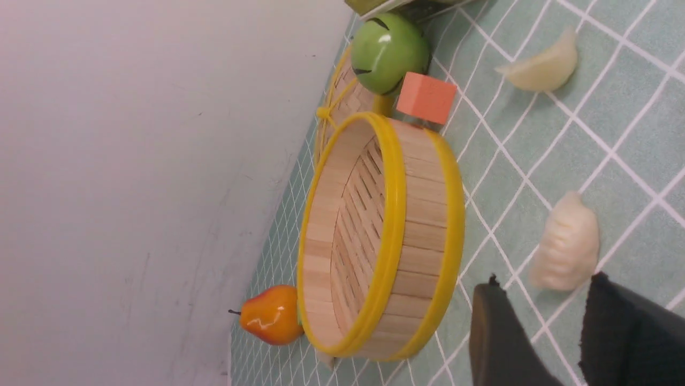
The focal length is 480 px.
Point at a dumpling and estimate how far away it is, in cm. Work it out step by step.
Pixel: (566, 243)
Opposite edges: (554, 289), (585, 205)
Apparent size = sqrt((585 - 554)^2 + (289 - 205)^2) = 90 px
Real size: about 4.9 cm
Distance = focal length * real size / apparent size = 480 * 4.9 / 90 = 26.1 cm
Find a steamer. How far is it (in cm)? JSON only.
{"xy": [422, 236], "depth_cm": 36.4}
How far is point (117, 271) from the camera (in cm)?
99.2
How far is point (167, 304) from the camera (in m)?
1.093
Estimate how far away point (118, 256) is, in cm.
96.8
